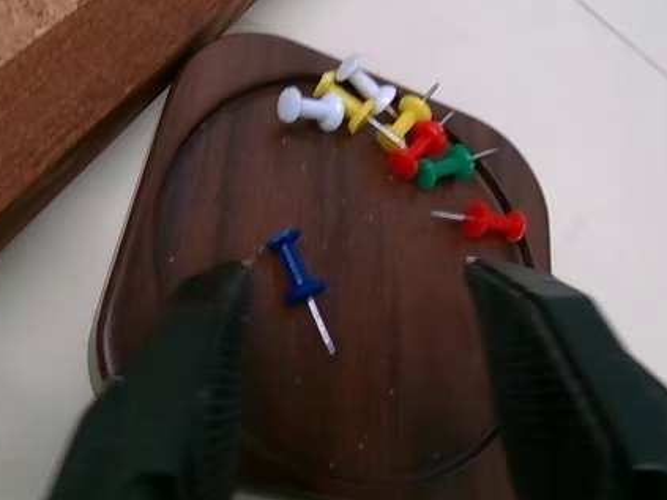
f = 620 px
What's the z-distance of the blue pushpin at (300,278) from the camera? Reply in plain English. About 4.6 inches.
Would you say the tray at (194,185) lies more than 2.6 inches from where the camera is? yes
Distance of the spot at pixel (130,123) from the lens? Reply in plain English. 4.6 inches from the camera.
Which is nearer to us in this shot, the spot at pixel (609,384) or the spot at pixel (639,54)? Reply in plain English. The spot at pixel (609,384) is in front.
